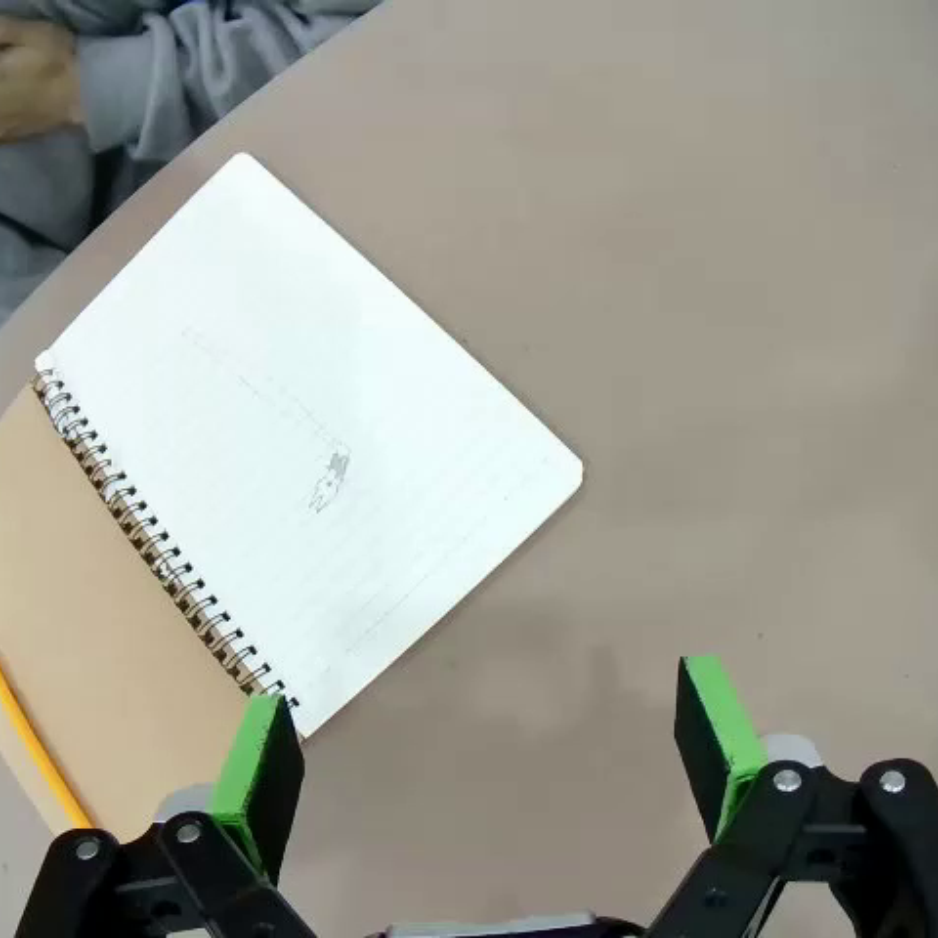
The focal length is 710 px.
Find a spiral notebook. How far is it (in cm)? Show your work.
Location: (313, 469)
Edges: (150, 577), (418, 309)
Size in pixels = √((418 - 150)² + (577 - 309)²) = 379 px
Real size ≈ 15.1 cm
Distance from the camera = focal length × real size / size in pixels = 710 × 15.1 / 379 = 28.3 cm
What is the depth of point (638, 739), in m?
0.23
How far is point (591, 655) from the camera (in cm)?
23.5
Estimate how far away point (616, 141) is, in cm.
25.9
